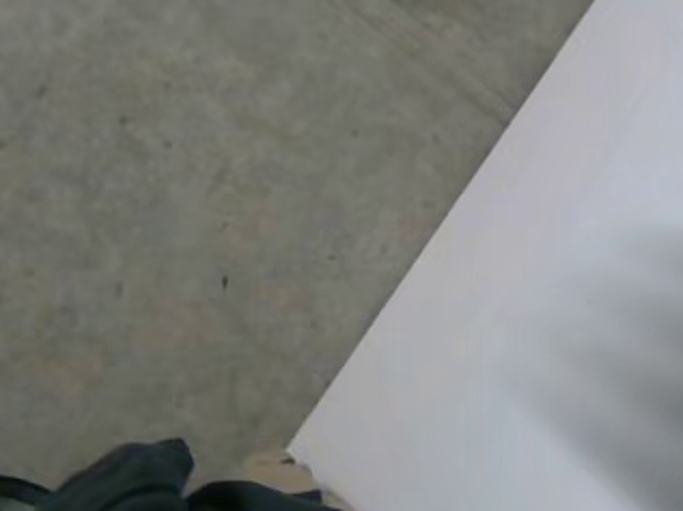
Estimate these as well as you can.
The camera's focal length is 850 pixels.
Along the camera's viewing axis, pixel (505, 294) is 43.0 centimeters out.
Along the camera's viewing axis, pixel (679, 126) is 36.6 centimeters out.
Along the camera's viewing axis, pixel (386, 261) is 59.5 centimeters out.
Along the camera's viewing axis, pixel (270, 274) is 58.2 centimeters out.
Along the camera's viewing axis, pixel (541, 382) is 34.8 centimeters out.
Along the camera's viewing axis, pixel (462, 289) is 48.6 centimeters out.
